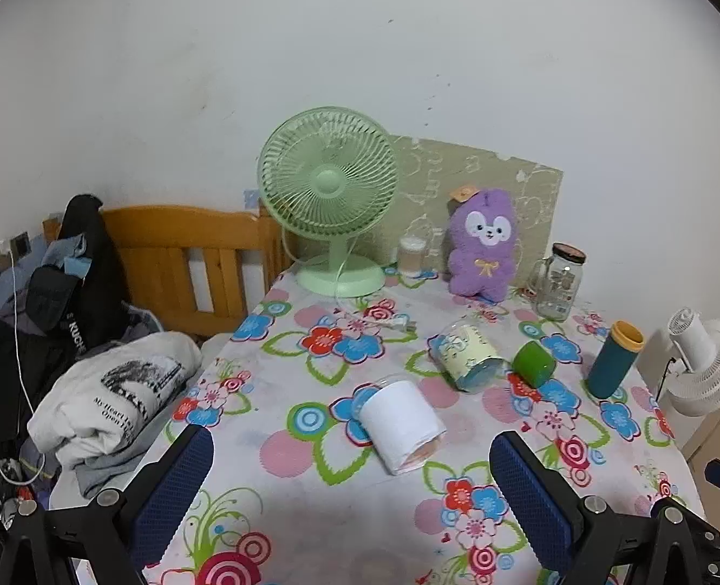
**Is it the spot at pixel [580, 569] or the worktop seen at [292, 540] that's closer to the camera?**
spot at pixel [580, 569]

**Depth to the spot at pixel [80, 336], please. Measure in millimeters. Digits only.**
614

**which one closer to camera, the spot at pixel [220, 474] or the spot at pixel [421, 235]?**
spot at pixel [220, 474]

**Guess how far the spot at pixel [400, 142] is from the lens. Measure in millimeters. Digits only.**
623

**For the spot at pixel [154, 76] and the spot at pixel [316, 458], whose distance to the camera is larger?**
spot at pixel [154, 76]

